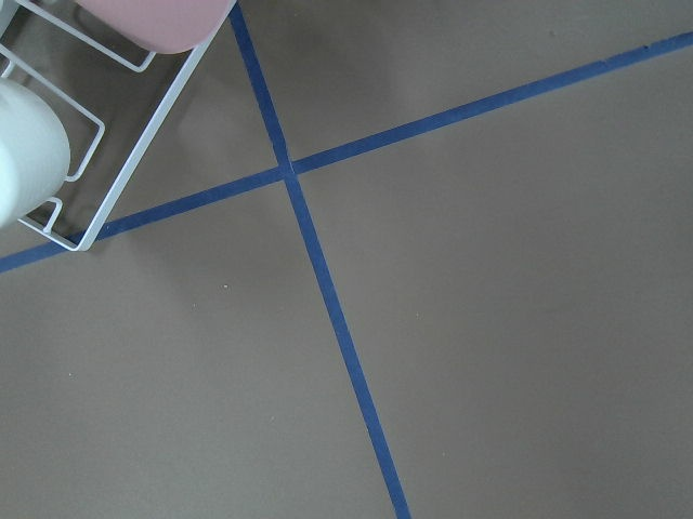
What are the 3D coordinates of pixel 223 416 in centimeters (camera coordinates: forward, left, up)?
(36.2, 8.9, -11.1)

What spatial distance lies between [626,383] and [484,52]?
257mm

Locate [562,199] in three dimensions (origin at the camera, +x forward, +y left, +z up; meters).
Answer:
(0.356, -0.152, 0.045)

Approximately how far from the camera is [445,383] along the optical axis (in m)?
0.361

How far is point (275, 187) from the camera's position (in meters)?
0.355

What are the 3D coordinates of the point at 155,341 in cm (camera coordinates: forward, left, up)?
(36.0, 13.7, -5.6)

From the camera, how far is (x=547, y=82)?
0.352 meters

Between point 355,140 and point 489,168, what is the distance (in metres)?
0.097

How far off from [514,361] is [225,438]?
21.5 centimetres

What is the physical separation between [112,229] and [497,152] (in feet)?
0.910

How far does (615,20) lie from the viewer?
0.351 metres

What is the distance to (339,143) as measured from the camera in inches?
13.95

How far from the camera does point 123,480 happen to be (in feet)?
1.193

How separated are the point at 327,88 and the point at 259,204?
0.095m

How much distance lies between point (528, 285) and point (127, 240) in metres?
0.287

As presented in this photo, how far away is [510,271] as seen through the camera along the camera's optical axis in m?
0.358

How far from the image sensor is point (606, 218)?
357mm

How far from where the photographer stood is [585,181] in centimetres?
35.5
